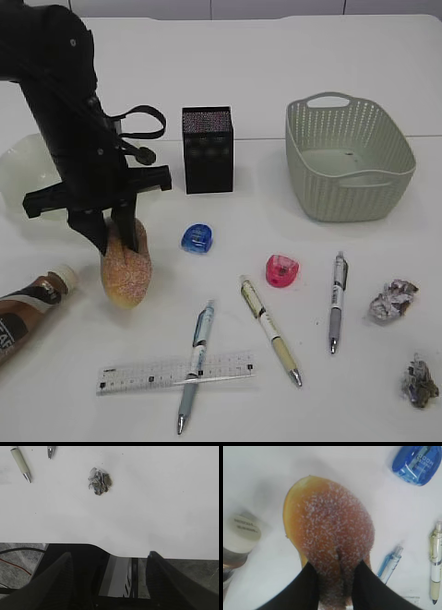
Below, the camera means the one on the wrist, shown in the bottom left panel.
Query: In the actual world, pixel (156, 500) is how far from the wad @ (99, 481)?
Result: roughly 9.4 centimeters
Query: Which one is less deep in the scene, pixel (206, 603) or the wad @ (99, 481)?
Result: pixel (206, 603)
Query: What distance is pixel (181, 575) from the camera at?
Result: roughly 8.6 centimeters
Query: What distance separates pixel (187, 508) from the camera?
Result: roughly 26.0 centimeters
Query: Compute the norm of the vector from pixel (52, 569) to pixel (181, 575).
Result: roughly 6.9 centimeters
